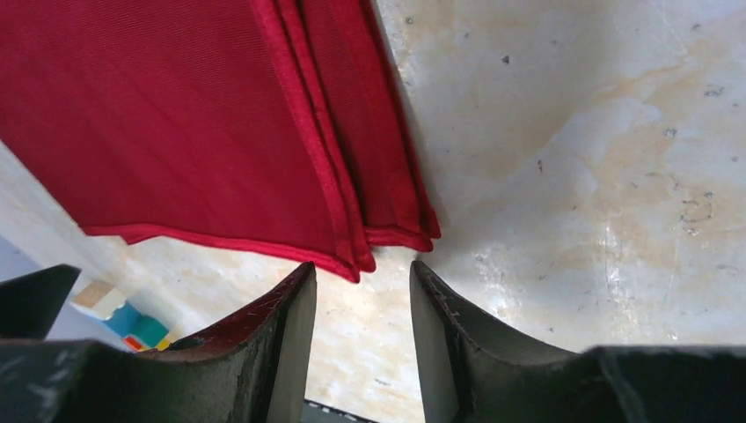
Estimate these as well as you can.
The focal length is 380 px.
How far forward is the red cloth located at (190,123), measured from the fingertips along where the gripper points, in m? Looks like 0.044 m.
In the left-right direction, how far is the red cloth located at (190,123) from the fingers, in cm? Just about 6.9 cm left.
